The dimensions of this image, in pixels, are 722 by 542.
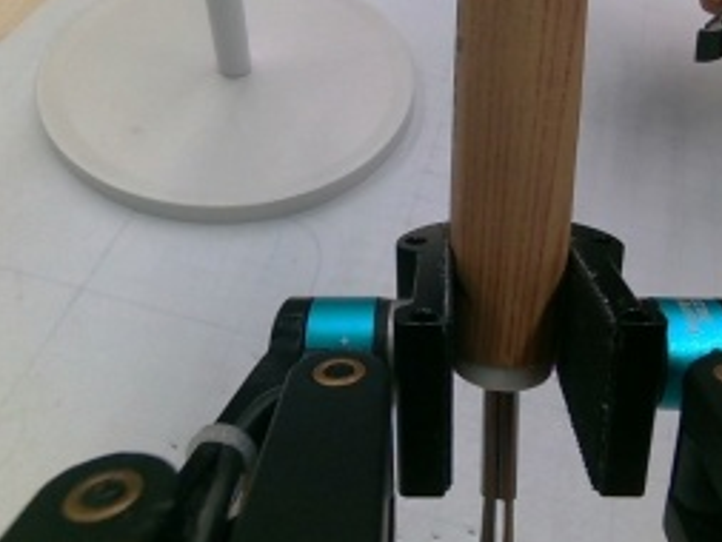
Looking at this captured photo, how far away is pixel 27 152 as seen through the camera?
341mm

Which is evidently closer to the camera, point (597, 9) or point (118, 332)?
point (118, 332)

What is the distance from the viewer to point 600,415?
0.262 feet

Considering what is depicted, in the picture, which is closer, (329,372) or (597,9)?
(329,372)

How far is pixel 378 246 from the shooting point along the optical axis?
0.315m

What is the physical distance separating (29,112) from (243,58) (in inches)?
4.61

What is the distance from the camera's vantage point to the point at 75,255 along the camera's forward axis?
1.008 feet

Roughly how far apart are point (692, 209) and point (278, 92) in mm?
248

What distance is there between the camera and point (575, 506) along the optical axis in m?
0.247

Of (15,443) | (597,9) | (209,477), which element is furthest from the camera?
(597,9)

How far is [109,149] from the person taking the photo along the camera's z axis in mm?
330

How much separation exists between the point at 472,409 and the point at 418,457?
0.192 meters

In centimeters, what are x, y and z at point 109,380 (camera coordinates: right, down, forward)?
(-10.2, 4.5, 27.4)

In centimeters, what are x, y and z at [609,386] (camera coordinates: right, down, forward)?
(3.2, 1.5, 7.6)

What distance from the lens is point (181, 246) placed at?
12.26 inches

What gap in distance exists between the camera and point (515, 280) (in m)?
0.094

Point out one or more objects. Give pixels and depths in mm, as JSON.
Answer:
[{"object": "whisk", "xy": [512, 146], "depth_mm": 88}]
